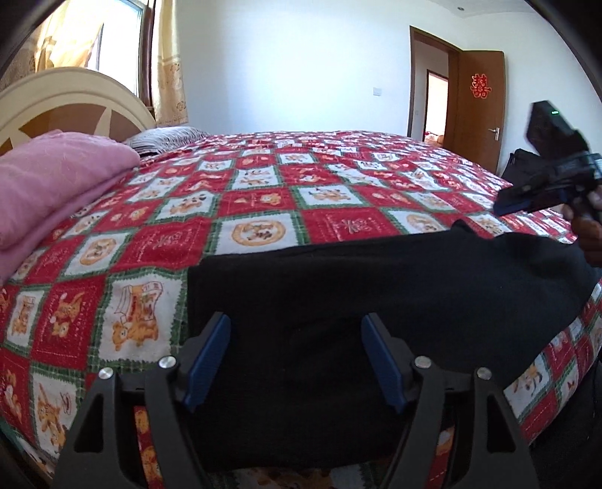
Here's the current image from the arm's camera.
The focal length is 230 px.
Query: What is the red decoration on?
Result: The brown door.
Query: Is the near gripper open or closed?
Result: The near gripper is open.
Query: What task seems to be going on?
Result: A black garment seems to be being folded or spread out on a bed.
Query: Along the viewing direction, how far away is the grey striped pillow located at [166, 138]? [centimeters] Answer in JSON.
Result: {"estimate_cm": 88.0}
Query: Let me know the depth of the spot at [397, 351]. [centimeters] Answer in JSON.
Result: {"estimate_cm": 7.5}
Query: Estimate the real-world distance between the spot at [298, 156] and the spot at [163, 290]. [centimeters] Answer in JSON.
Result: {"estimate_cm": 47.7}
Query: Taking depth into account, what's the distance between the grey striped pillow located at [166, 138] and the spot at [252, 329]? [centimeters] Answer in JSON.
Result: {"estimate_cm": 114.3}
